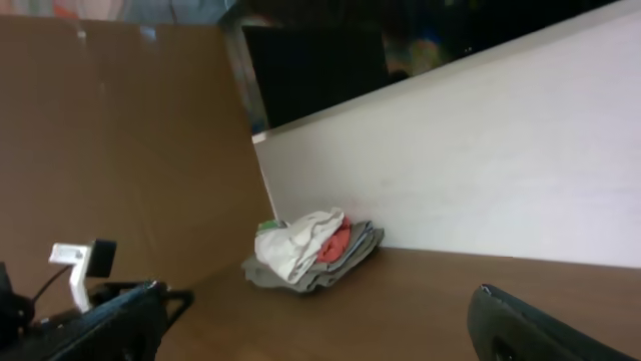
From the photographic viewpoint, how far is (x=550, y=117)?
52.8 cm

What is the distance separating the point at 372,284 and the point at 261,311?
240mm

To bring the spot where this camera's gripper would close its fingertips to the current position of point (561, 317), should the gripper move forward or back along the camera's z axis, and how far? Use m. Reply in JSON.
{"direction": "forward", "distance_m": 0.345}

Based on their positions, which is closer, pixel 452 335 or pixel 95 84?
pixel 452 335

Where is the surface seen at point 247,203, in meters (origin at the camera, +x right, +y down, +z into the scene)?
(-0.247, 0.084, 1.154)

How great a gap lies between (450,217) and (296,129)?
1.692 feet

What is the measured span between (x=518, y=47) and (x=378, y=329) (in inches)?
20.43

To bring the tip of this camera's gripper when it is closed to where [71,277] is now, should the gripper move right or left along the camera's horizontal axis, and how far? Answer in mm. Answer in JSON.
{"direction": "left", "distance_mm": 280}

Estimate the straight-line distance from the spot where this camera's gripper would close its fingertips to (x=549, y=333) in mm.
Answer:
56

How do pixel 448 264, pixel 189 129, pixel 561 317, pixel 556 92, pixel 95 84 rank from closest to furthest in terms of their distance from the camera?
pixel 561 317, pixel 556 92, pixel 448 264, pixel 95 84, pixel 189 129

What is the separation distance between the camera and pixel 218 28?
1.129 meters

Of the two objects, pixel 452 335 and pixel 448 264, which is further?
pixel 448 264

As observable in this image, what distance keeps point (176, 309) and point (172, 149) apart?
27.13 inches

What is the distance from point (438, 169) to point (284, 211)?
62.4 centimetres

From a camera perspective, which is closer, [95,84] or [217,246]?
[95,84]

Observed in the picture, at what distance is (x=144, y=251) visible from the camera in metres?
0.902

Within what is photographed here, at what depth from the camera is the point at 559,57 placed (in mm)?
497

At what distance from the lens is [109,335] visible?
70 mm

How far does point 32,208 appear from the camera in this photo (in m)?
0.746

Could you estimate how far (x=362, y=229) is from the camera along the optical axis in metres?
0.849

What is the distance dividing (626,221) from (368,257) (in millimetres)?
494

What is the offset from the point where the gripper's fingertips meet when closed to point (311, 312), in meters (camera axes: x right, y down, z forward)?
(-0.011, 0.223, 0.534)

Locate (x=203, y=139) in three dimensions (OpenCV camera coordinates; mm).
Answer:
(-370, -128, 1055)

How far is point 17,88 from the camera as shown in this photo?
74.5 cm

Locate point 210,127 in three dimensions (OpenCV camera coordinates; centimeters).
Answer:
(-35.4, -17.0, 107.6)

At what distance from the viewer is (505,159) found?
23.55 inches

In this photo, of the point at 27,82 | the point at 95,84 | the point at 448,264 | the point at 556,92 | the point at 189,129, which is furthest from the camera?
the point at 189,129
